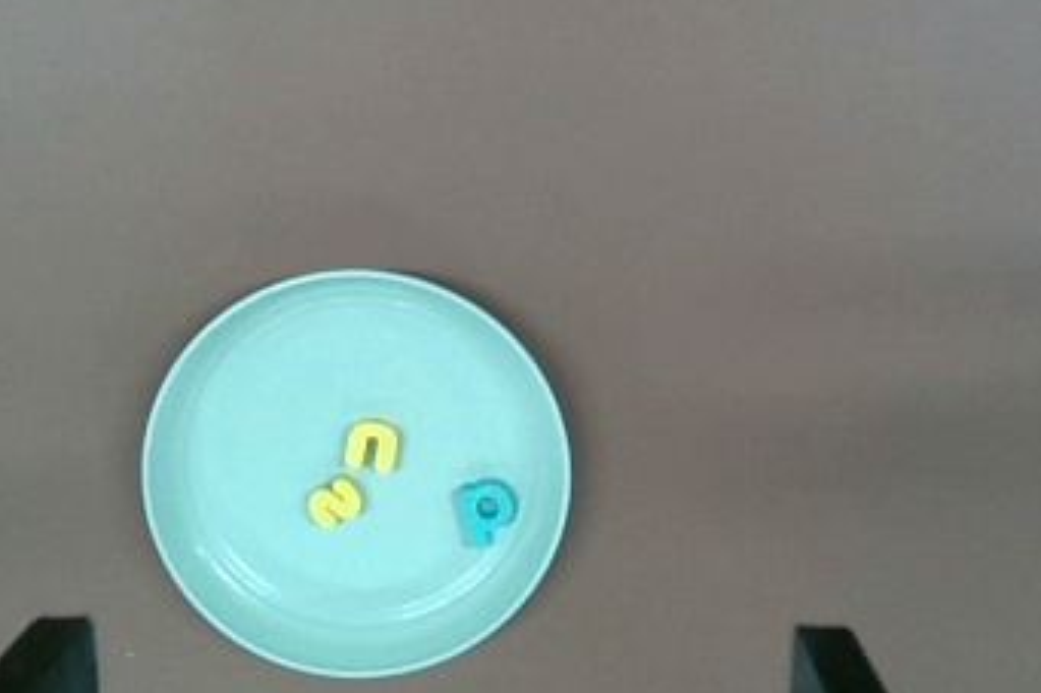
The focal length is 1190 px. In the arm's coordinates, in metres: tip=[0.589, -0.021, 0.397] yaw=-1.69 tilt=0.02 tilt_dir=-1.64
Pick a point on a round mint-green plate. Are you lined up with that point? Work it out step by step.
Round mint-green plate: pixel (337, 566)
Spot straight below the gripper: (480, 252)
Gap right in the image ≈ -0.072 m
Gap up in the image ≈ -0.153 m
Image right, in the arm's axes = (cos(yaw), sin(yaw)) = (cos(-1.69), sin(-1.69)) = (-0.119, -0.993)
Image up, in the arm's axes = (-sin(yaw), cos(yaw)) = (0.993, -0.119)
Move = gap right * image right + gap up * image up = -0.072 * (-0.119, -0.993) + (-0.153) * (0.993, -0.119) = (-0.143, 0.090) m
Target = tip + move = (0.589, -0.021) + (-0.143, 0.090) = (0.446, 0.069) m
Length of the move = sqrt((-0.143)^2 + 0.090^2) = 0.169 m
Lined up (within 0.02 m)? 0.169 >= 0.02, so no
